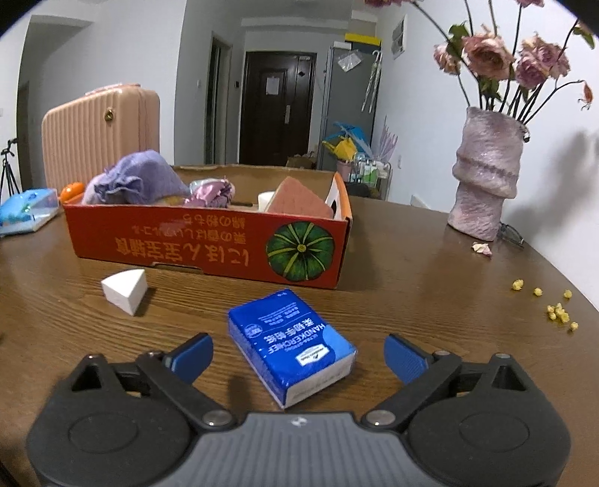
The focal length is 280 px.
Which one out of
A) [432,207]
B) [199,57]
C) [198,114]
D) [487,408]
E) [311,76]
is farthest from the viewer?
[311,76]

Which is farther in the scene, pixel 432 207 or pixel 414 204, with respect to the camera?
pixel 414 204

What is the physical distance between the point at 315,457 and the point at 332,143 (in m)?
2.888

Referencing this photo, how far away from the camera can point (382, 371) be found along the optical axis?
0.181 m

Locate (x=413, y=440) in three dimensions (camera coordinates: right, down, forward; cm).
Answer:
(2.3, 3.5, 4.7)

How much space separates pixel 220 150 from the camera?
3618 mm

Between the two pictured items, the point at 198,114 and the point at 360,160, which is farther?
the point at 198,114

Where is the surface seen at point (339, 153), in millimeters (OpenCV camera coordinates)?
(366, -1098, 2449)

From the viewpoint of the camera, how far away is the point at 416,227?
0.444 meters

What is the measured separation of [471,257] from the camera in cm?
36.9

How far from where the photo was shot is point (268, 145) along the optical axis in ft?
14.570

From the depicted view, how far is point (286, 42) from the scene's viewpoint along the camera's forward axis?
3428mm

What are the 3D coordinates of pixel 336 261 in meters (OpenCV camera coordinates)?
(0.031, -0.008, 0.245)

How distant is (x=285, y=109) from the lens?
4.113 metres

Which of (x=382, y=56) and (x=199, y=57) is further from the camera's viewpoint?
(x=199, y=57)

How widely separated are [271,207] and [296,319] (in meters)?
0.127

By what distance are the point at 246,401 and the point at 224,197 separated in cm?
25.9

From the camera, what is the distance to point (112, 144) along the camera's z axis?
415 millimetres

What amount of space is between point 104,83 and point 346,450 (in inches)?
140.45

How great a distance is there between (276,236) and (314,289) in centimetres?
6.3

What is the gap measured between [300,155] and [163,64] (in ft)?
8.735

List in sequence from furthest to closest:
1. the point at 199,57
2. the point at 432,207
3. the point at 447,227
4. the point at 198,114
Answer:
the point at 198,114 > the point at 199,57 > the point at 432,207 > the point at 447,227

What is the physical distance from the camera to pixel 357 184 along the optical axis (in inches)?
45.46
